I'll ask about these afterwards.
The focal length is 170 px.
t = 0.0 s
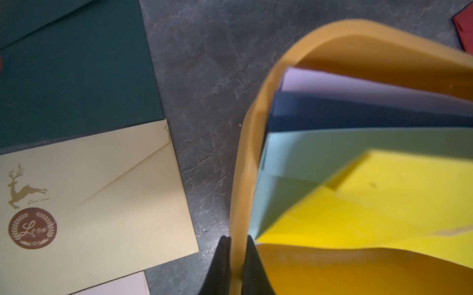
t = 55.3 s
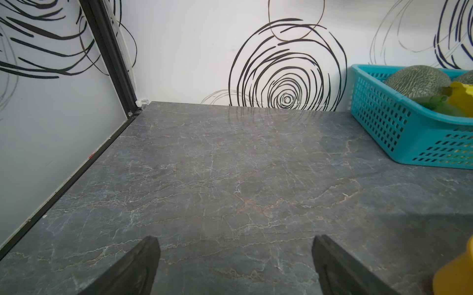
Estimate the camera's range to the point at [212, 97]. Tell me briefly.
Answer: 44.4 cm.
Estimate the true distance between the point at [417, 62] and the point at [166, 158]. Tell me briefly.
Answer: Approximately 59.5 cm.
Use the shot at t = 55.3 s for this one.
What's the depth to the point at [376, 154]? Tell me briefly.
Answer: About 31.9 cm from the camera.
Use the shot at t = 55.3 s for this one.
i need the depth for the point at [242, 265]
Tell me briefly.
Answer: Its depth is about 17.6 cm.
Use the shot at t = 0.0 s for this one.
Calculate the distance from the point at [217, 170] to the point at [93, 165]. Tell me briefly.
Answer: Estimated: 9.2 cm.
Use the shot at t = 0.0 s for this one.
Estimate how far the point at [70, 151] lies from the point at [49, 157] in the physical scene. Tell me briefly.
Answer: approx 1.4 cm
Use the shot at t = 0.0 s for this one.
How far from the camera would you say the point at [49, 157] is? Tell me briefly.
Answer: It's 11.8 cm away.
